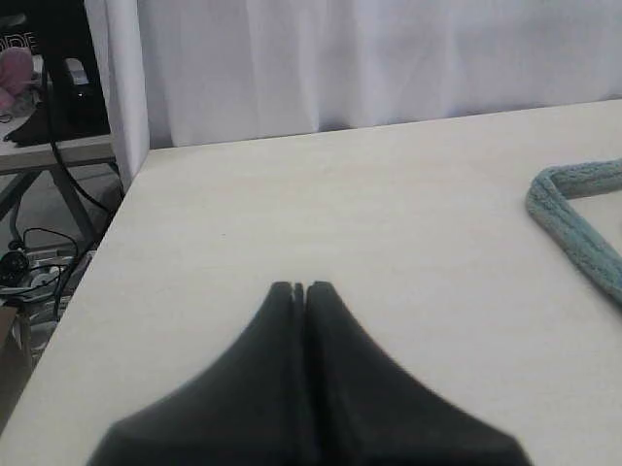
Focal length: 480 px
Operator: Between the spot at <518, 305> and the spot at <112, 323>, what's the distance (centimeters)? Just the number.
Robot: 32.7
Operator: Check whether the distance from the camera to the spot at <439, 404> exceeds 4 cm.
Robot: yep
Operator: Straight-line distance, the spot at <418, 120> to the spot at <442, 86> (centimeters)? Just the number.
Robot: 5.6
